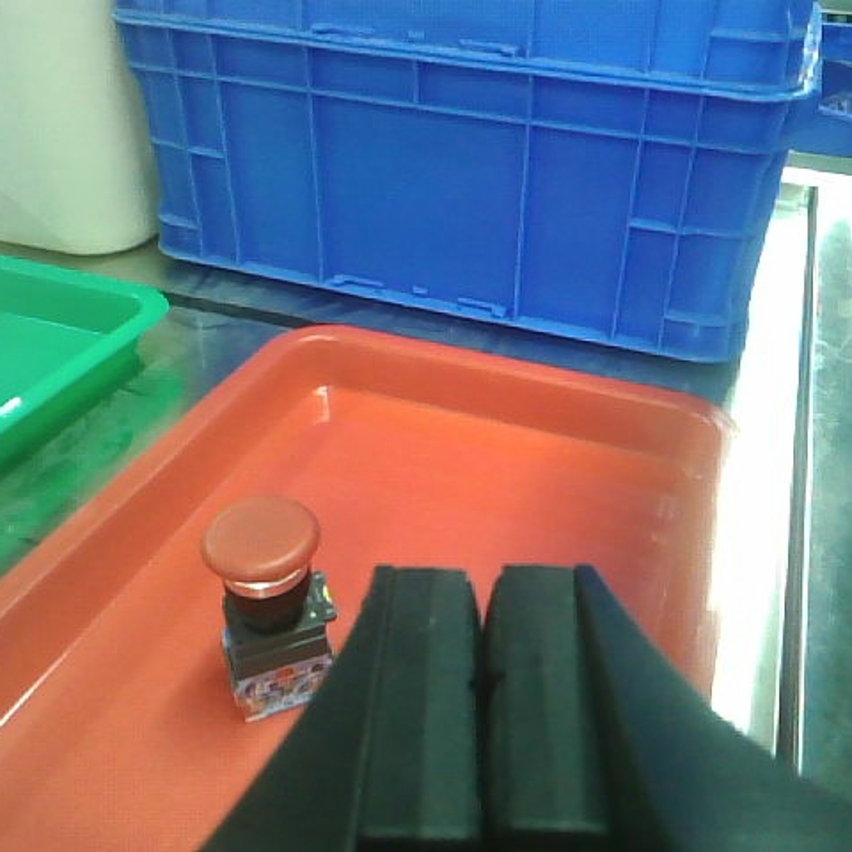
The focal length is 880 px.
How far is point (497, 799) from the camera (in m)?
0.076
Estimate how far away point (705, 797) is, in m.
0.066
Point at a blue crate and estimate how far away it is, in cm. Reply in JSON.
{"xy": [570, 205], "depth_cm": 51.2}
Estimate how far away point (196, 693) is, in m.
0.324
